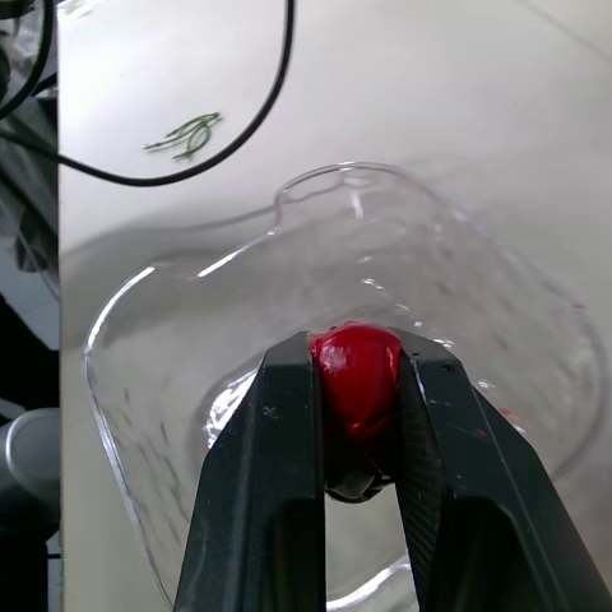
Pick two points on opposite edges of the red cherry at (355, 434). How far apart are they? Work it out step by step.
True span ≈ 2.9 cm
Edge pixels: (355, 323), (355, 500)
Span in pixels = 500 - 323 = 177 px
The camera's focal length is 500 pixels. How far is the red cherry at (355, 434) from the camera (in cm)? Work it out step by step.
Depth = focal length · true span / span in pixels = 500 · 2.9 / 177 = 8.2 cm
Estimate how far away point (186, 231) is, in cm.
32.2
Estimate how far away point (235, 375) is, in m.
0.25
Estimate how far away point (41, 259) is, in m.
1.13
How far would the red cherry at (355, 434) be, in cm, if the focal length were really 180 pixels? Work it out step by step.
Depth = focal length · true span / span in pixels = 180 · 2.9 / 177 = 2.9 cm
